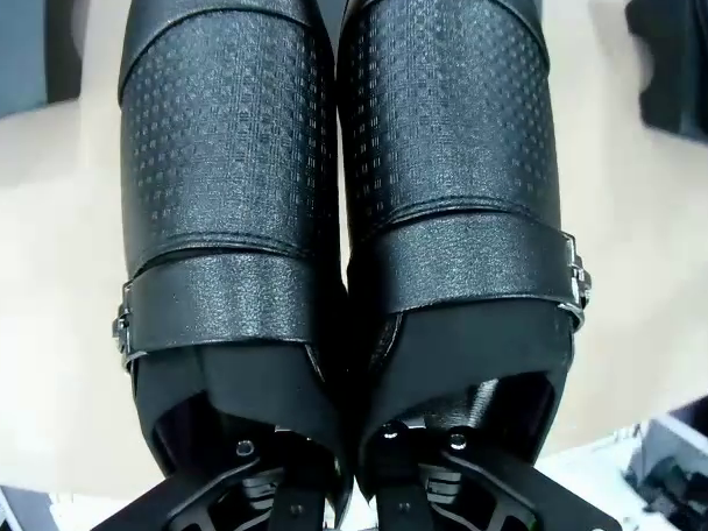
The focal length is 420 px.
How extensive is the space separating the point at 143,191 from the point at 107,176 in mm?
275

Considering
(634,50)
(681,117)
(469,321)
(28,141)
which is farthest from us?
(634,50)

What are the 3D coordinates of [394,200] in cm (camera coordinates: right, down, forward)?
(1.0, -1.7, 10.8)

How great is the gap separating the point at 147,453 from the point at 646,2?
75.2 centimetres

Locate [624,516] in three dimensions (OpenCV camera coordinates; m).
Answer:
(0.434, 0.401, 0.489)

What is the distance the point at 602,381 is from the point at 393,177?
484mm

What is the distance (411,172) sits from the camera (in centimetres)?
10.6

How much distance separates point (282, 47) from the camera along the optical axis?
0.343 ft

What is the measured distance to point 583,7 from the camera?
0.37 meters

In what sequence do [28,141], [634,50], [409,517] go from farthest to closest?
[634,50], [28,141], [409,517]

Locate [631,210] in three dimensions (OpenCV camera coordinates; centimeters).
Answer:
(32.7, -6.5, 42.1)

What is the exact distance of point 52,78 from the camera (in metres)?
0.25

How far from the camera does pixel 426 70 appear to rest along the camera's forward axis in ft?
0.34

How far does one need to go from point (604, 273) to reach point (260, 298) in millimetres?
451

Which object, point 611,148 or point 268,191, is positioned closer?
point 268,191

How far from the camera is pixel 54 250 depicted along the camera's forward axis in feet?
1.04

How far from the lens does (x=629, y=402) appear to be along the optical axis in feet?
1.54

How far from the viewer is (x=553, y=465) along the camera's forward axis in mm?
618

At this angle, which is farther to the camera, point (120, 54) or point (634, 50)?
point (634, 50)

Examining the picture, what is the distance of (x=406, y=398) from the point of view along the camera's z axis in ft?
0.33

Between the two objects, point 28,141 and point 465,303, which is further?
point 28,141

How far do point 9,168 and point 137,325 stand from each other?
35.0 cm
